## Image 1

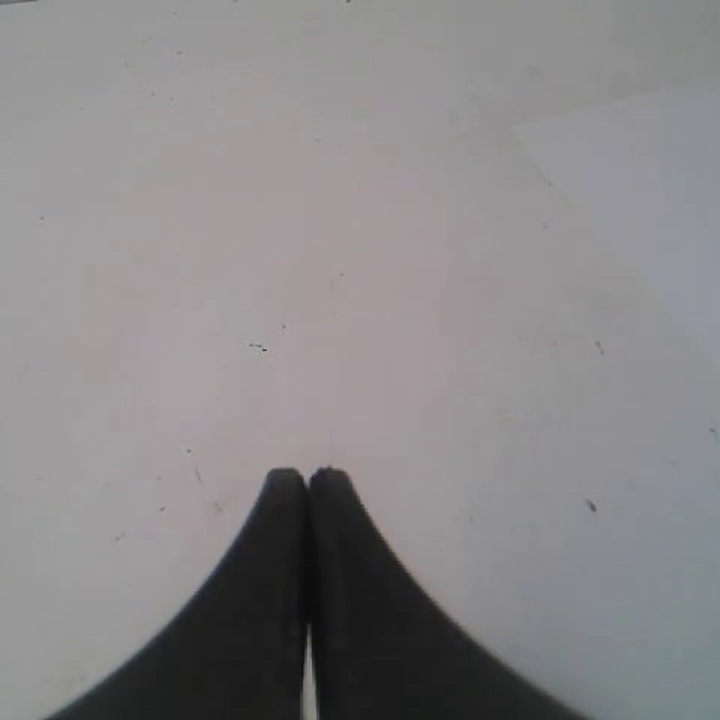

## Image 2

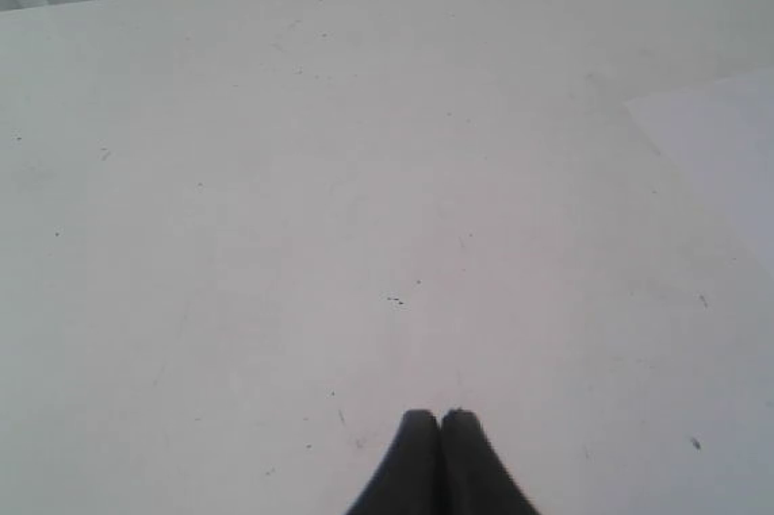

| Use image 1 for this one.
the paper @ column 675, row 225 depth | 328 mm |
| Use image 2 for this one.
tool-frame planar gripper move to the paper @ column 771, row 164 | right 173 mm and up 7 mm |
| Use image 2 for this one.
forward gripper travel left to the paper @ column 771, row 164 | 244 mm |
